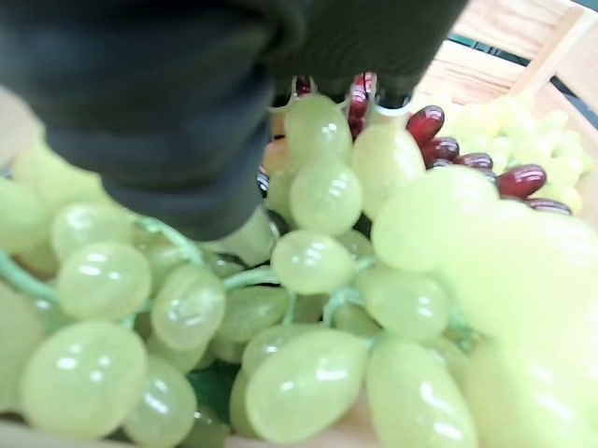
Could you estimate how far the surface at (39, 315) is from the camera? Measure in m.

0.092 meters.

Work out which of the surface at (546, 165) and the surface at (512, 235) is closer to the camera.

The surface at (512, 235).

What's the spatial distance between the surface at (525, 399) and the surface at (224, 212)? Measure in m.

0.090 meters.

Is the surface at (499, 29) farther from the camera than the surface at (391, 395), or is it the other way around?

The surface at (499, 29).

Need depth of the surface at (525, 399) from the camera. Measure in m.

0.076 meters.

